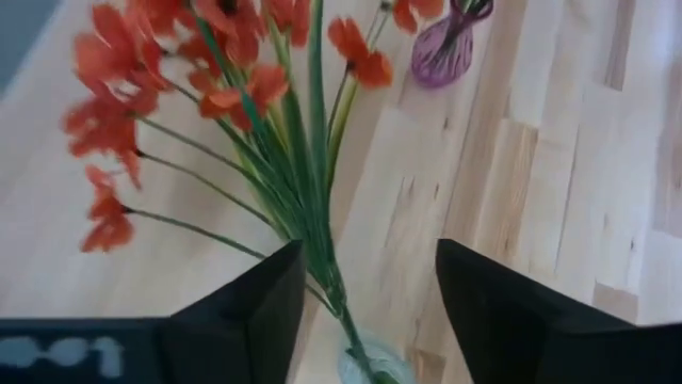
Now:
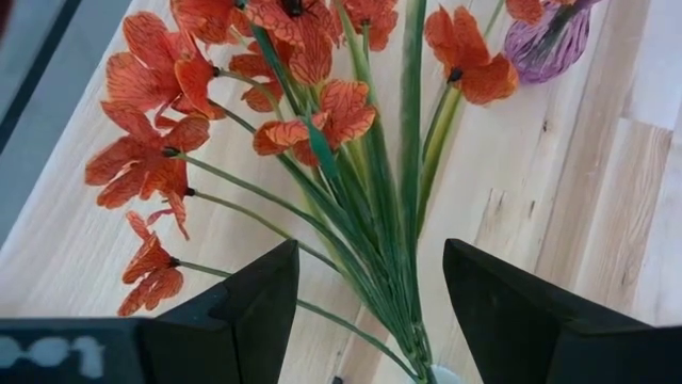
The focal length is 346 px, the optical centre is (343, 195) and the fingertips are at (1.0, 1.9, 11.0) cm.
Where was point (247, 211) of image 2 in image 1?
[188, 171]
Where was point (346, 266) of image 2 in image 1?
[274, 217]
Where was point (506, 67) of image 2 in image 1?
[380, 59]
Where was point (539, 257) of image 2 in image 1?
[444, 228]
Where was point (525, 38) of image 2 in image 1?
[426, 50]
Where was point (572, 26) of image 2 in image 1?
[459, 42]
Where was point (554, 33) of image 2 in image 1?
[447, 47]
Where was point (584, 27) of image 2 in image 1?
[468, 43]
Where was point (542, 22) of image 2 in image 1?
[438, 38]
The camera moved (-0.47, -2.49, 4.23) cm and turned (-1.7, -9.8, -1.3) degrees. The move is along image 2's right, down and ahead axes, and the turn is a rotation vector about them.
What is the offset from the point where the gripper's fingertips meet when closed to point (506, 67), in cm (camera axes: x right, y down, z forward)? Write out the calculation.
In image 1: (380, 59)
Lens distortion: small
Corrected for the turn = (380, 59) rotated by (1.7, 9.8, 1.3) degrees = (446, 44)
Shift in x = 446 − 506 = -60 px
Pixels from centre = 446 − 343 = 103 px
Depth = (focal length × move right − pixels from centre × move ahead) / shift = (346 × (-0.47) − 103 × 4.23) / (-60) = (-162.62 − 435.69) / (-60) = -598.31 / (-60) = 10.0 cm
Right of the camera = (x − centre x) × depth / focal length = (506 − 343) × 10.0 / 346 = 4.7 cm
Down from the camera = (y − centre y) × depth / focal length = (67 − 195) × 10.0 / 346 = -3.7 cm
From the fingertips = (right, down, depth) − fingertips = (4.7, -3.7, 10.0) − (1.0, 1.9, 11.0) = (3.7, -5.6, -1.0) cm
Between the fingers? no
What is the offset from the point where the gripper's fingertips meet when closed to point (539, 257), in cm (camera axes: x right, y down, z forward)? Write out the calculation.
In image 1: (444, 228)
Lens distortion: small
Corrected for the turn = (444, 228) rotated by (1.7, 9.8, 1.3) degrees = (511, 223)
Shift in y = 223 − 257 = -34 px
Pixels from centre = 223 − 195 = 28 px
Depth = (focal length × move down − pixels from centre × move ahead) / shift = (346 × (-2.49) − 28 × 4.23) / (-34) = (-861.54 − 118.44) / (-34) = -979.98 / (-34) = 28.8 cm
Right of the camera ≈ 16.5 cm
Down from the camera ≈ 5.2 cm
From the fingertips = (right, down, depth) − fingertips = (16.5, 5.2, 28.8) − (1.0, 1.9, 11.0) = (15.5, 3.3, 17.8) cm
Between the fingers? no
